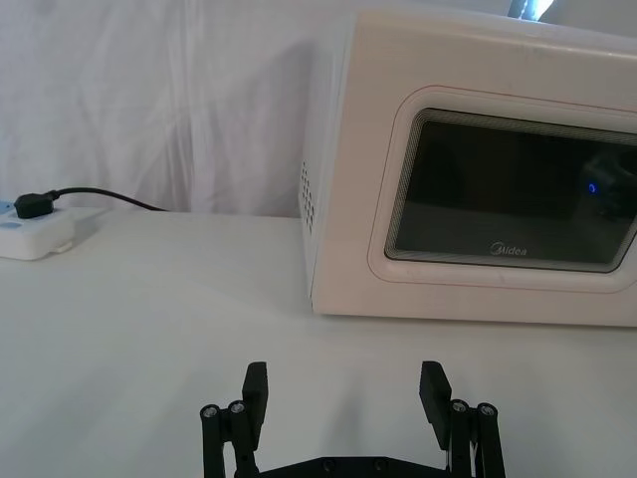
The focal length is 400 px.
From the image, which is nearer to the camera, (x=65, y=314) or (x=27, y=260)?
(x=65, y=314)

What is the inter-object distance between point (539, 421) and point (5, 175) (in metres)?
0.705

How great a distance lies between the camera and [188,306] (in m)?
0.358

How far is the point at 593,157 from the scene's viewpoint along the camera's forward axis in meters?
0.312

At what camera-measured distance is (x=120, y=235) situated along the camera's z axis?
0.469 meters

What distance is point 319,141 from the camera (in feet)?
1.129

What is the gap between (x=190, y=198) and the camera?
0.615 m

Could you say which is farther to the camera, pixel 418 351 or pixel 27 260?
pixel 27 260

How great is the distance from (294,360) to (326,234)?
0.103 meters

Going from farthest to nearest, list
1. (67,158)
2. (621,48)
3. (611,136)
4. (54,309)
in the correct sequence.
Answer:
1. (67,158)
2. (54,309)
3. (611,136)
4. (621,48)

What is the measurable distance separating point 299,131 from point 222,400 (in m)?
0.426

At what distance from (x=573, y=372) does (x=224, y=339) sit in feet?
0.975

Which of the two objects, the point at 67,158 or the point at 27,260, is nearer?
the point at 27,260

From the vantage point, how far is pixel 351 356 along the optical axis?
0.323 metres

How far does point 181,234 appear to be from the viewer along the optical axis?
489 millimetres

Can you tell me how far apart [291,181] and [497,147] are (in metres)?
0.374

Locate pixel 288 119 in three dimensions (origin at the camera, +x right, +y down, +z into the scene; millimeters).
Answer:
(-50, -176, 585)

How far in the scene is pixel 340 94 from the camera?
26.9 cm

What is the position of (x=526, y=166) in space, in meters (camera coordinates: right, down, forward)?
(0.161, -0.057, 0.310)

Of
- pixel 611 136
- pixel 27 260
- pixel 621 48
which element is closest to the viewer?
pixel 621 48

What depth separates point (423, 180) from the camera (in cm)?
30.5

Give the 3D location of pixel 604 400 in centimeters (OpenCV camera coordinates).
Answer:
(22.2, 12.7, 30.7)

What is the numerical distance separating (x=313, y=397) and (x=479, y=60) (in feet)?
0.848
